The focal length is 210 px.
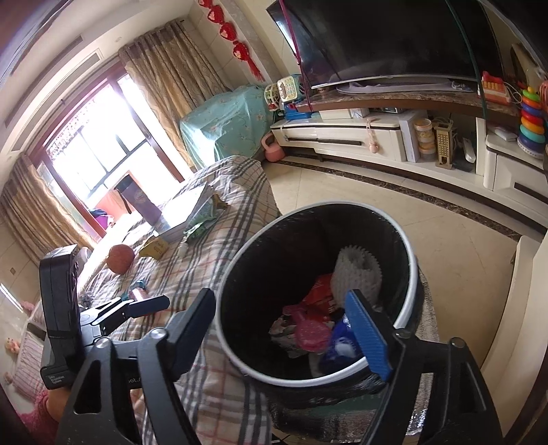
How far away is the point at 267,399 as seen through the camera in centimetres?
16.9

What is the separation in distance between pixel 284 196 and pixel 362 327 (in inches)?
50.19

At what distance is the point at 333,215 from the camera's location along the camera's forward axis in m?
0.25

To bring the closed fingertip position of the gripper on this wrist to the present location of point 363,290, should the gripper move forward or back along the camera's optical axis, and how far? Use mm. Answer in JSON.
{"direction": "forward", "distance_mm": 89}

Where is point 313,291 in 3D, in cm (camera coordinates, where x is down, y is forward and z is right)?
(7.8, 28.4, 4.9)

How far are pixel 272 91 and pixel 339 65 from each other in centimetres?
66.4

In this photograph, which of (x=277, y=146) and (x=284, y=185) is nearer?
(x=284, y=185)

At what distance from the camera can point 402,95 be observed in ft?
2.04

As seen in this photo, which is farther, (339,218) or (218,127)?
(218,127)

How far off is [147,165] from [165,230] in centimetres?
378.4

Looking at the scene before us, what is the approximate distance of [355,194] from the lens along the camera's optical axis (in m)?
1.03

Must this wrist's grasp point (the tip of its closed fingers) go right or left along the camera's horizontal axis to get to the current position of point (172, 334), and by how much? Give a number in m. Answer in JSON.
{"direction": "left", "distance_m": 0.044}

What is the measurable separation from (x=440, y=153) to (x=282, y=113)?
4.260ft

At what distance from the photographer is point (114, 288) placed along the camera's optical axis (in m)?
0.45

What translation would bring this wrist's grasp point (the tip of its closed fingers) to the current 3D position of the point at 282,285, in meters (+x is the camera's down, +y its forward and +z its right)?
(0.034, 0.158, 0.004)

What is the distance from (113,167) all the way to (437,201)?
14.760 feet

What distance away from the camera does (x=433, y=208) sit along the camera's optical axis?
0.72 meters

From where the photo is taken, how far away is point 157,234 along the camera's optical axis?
448 millimetres

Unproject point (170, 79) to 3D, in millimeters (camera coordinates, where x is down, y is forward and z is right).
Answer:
(-1828, 1722, -1265)

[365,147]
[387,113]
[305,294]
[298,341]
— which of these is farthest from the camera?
[365,147]

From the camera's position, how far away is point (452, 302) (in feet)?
1.50

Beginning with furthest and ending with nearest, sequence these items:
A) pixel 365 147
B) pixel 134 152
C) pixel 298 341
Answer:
1. pixel 134 152
2. pixel 365 147
3. pixel 298 341

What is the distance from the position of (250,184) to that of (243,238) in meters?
0.23

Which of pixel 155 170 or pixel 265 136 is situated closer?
pixel 265 136

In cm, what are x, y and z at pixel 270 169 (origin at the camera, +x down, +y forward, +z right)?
(-54.8, 171.1, -6.3)

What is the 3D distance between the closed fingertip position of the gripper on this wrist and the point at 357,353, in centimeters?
7.6

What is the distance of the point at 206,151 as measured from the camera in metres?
1.79
